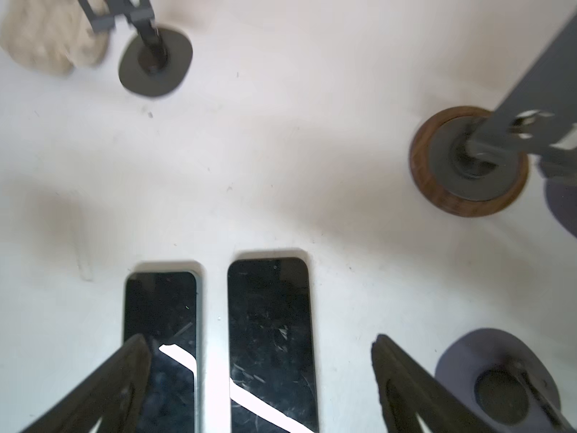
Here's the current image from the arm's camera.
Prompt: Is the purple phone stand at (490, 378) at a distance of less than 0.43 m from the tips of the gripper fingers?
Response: yes

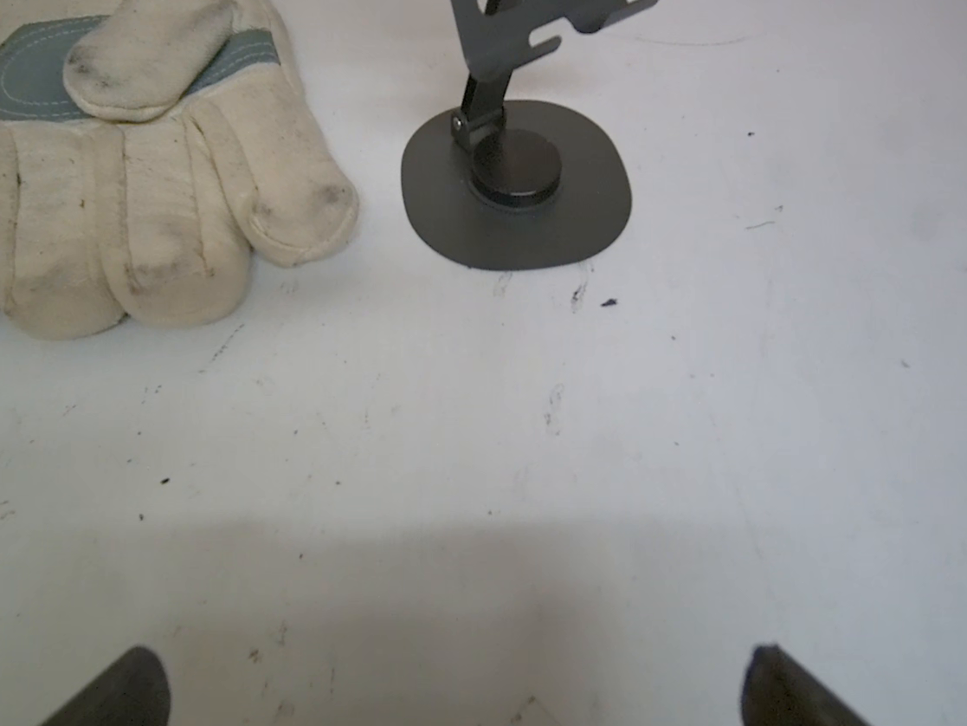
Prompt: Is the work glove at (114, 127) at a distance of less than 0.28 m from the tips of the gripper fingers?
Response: yes

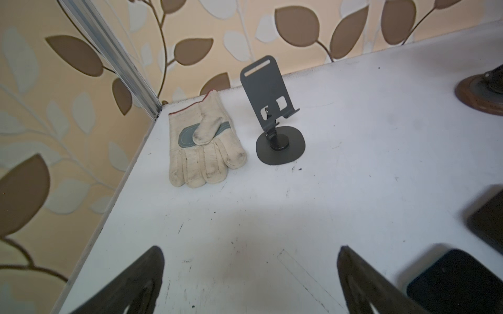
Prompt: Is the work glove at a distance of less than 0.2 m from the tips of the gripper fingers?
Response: no

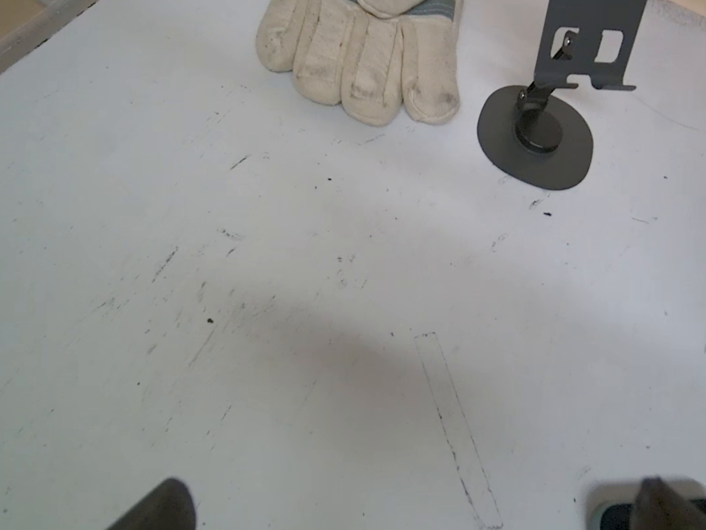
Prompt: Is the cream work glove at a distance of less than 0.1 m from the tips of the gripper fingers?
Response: no

